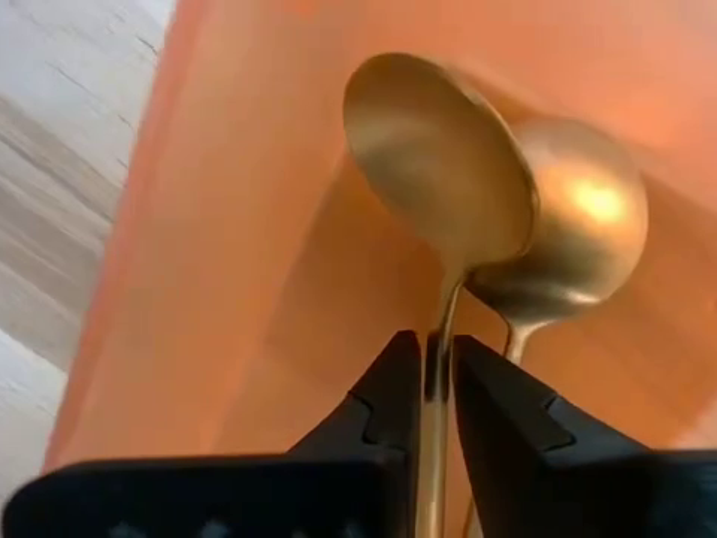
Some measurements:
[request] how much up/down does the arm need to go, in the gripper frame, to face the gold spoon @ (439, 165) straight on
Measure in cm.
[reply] Up by 4.2 centimeters.
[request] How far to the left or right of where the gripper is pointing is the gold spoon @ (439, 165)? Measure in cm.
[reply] Left by 0.3 centimeters.
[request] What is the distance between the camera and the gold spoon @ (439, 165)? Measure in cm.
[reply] 9.2 centimeters.
